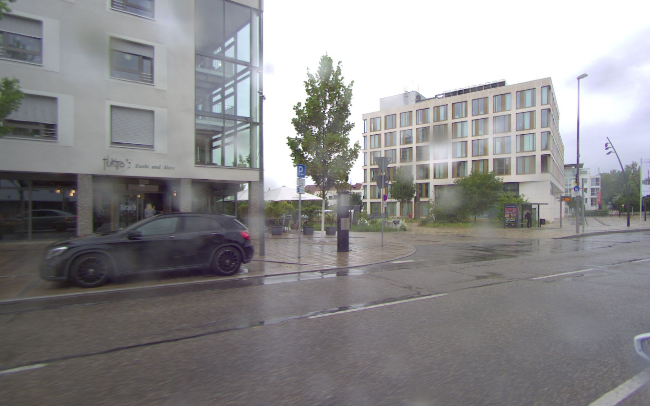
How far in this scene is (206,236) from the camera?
795 centimetres

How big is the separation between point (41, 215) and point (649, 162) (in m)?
60.6

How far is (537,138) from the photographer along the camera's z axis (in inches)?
1970

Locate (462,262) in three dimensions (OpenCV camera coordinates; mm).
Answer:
(4108, 1649, 10101)

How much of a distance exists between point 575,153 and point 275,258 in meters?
24.0

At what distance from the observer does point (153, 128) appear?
1603 cm

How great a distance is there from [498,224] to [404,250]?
81.2 feet

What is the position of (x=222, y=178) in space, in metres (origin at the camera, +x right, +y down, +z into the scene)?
(-5.87, -1.46, 18.72)

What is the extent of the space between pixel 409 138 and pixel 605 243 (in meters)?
48.3

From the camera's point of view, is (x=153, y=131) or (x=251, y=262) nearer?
(x=251, y=262)

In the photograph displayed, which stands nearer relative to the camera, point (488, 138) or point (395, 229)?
point (395, 229)

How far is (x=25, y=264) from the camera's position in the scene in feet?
28.4

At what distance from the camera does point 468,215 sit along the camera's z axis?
1653 inches

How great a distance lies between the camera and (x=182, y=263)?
7709mm

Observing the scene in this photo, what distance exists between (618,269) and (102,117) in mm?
19584

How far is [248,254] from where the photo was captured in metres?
8.23

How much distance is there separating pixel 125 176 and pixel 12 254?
7.02m

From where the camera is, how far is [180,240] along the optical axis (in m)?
7.50

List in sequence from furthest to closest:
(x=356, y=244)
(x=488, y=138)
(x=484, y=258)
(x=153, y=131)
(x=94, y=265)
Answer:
(x=488, y=138), (x=153, y=131), (x=356, y=244), (x=484, y=258), (x=94, y=265)

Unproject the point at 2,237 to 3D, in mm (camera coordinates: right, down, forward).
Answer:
(-13684, 1289, 14051)

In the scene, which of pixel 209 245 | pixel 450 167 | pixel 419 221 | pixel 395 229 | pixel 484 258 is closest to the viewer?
pixel 209 245

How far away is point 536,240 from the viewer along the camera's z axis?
50.1m

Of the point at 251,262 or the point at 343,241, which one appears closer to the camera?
the point at 251,262
